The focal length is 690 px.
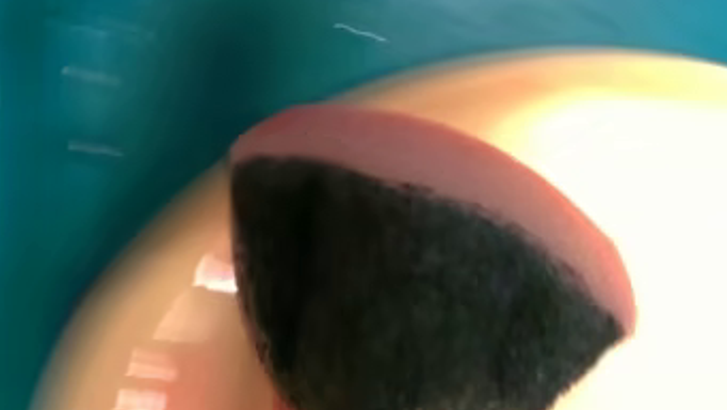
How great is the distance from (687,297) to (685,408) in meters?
0.024

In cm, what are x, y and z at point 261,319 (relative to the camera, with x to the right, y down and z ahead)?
(-1.3, 1.4, 8.6)

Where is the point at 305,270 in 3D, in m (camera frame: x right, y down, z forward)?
(-0.007, 0.008, 0.084)

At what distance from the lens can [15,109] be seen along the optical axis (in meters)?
0.122

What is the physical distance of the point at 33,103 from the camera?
0.399 feet

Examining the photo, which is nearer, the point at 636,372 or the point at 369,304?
the point at 369,304

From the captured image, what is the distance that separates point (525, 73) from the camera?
0.411 feet

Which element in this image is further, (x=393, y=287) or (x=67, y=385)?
(x=67, y=385)

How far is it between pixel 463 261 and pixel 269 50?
59 mm

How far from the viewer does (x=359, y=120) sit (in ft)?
0.391

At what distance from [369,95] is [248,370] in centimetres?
5.7

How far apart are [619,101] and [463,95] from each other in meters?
0.028

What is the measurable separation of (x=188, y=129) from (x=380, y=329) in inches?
2.45

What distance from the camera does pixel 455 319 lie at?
3.24 inches

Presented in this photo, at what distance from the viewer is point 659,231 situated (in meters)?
0.131

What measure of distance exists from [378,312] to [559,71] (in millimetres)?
67

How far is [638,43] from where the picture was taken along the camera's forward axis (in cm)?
12.6

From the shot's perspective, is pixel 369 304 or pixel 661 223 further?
pixel 661 223

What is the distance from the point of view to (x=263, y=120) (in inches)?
4.92

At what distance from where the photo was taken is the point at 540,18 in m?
0.124

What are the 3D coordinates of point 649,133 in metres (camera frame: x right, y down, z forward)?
(0.052, -0.013, 0.127)
